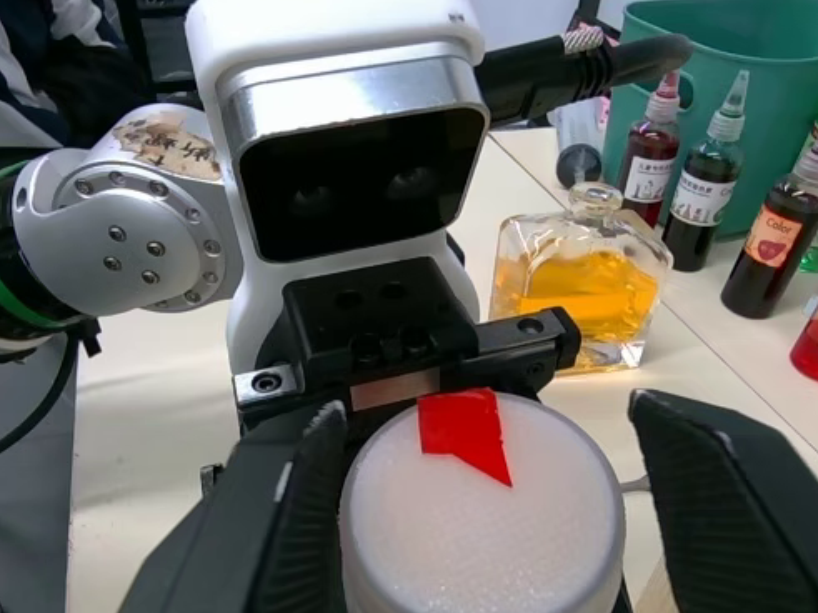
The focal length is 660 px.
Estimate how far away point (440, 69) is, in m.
0.099
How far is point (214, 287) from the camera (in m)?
0.230
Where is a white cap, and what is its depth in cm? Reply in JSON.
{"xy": [483, 582], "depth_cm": 8.8}
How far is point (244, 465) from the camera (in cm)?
8.2
